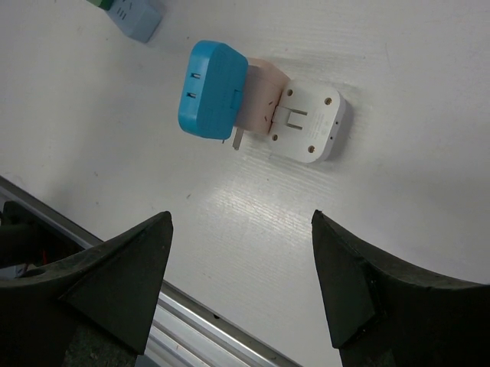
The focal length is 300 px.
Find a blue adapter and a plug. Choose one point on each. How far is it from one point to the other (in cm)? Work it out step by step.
Blue adapter: at (211, 95), depth ~ 20.2 cm
Plug: at (136, 18), depth ~ 34.0 cm
Gap across the image ~ 16.5 cm
Depth gap = 34.0 - 20.2 = 13.8 cm
Distance = sqrt(gap across the image**2 + depth gap**2) = sqrt(16.5**2 + 13.8**2) = 21.5 cm
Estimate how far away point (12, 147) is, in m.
0.522
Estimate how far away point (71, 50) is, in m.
0.439
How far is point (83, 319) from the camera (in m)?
0.073
